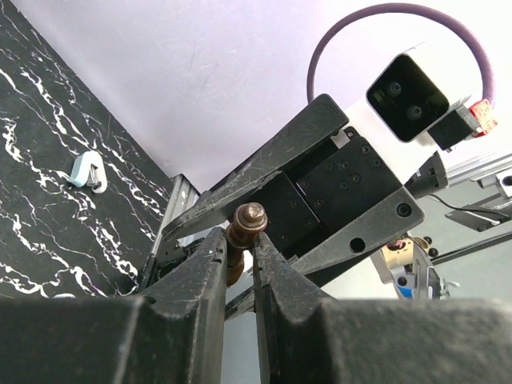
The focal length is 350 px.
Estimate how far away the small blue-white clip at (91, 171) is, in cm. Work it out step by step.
Physical size ≈ 4.7 cm
Edges: (74, 166), (105, 175)
Size in pixels = √((105 - 74)² + (175 - 166)²) = 32 px
Depth = focal length × physical size / size in pixels = 350 × 4.7 / 32 = 51.4 cm
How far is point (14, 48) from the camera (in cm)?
53.3
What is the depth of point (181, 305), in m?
0.071
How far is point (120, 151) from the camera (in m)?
0.664
